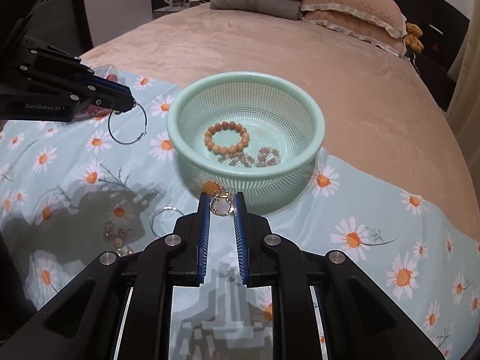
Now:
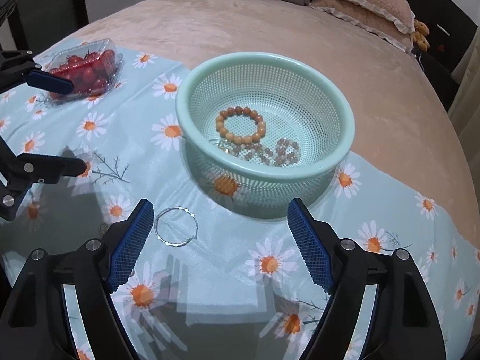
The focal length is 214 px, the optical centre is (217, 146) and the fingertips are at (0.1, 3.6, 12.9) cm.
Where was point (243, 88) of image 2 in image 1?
[229, 104]
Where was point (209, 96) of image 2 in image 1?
[198, 113]
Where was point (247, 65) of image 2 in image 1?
[231, 84]
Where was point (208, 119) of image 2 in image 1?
[198, 134]
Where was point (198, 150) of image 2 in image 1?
[187, 159]
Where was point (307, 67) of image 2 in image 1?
[284, 81]
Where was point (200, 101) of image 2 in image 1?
[189, 118]
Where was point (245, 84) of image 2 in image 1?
[231, 101]
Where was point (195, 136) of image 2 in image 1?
[183, 148]
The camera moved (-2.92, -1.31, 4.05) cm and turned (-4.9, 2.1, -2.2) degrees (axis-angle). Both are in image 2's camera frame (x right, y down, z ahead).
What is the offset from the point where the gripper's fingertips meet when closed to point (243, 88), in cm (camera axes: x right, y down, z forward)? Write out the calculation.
Match in image 1: (229, 104)
Lens distortion: small
Without the rotation = (229, 104) rotated by (4.9, -2.1, 2.2) degrees = (223, 85)
Shift in x = 223 - 243 = -20 px
Pixels from centre = 223 - 217 = 6 px
Depth = (focal length × move right - pixels from centre × move ahead) / shift = (214 × (-2.92) - 6 × 4.05) / (-20) = (-624.88 - 24.3) / (-20) = -649.18 / (-20) = 32.5 cm
Right of the camera ≈ 4.0 cm
Down from the camera ≈ -9.2 cm
From the fingertips = (right, down, depth) - fingertips = (4.0, -9.2, 32.5) - (0.1, 3.6, 12.9) = (3.9, -12.8, 19.6) cm
Would the fingertips close on that exact spot? no
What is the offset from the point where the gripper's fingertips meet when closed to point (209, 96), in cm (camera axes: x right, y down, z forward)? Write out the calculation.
Match in image 1: (198, 113)
Lens distortion: small
Without the rotation = (198, 113) rotated by (4.9, -2.1, 2.2) degrees = (191, 93)
Shift in x = 191 - 209 = -18 px
Pixels from centre = 191 - 217 = -26 px
Depth = (focal length × move right - pixels from centre × move ahead) / shift = (214 × (-2.92) - (-26) × 4.05) / (-18) = (-624.88 - (-105.3)) / (-18) = -519.58 / (-18) = 28.9 cm
Right of the camera = (x - centre x) × depth / focal length = (209 - 217) × 28.9 / 214 = -1.1 cm
Down from the camera = (y - centre y) × depth / focal length = (96 - 146) × 28.9 / 214 = -6.8 cm
From the fingertips = (right, down, depth) - fingertips = (-1.1, -6.8, 28.9) - (0.1, 3.6, 12.9) = (-1.2, -10.4, 16.0) cm
Would the fingertips close on that exact spot? no
